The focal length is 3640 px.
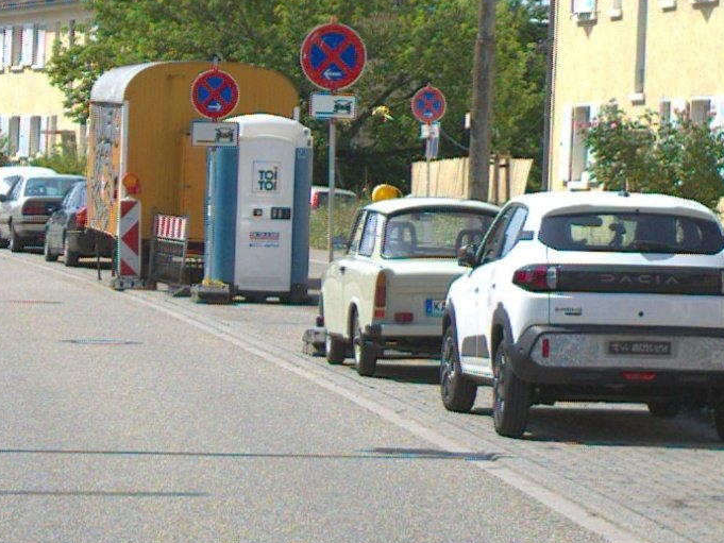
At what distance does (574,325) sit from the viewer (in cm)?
2172

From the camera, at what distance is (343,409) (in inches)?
942

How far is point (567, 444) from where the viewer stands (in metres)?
20.8

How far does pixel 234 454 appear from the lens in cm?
1980

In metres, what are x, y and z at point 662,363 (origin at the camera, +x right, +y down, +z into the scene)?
(1.77, 0.54, 21.65)

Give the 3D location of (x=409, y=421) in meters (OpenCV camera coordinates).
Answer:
(0.30, 0.93, 22.96)

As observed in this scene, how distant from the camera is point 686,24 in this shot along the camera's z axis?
193ft

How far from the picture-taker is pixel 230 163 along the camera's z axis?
48.9 metres

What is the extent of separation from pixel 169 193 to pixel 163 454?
29.4 meters

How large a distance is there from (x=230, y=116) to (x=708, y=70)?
14.4 meters

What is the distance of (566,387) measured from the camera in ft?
72.1

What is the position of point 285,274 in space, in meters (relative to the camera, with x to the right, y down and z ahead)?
(-0.95, 0.03, 45.31)

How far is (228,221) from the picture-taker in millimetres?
49013

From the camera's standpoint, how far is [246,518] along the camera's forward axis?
16.2 metres
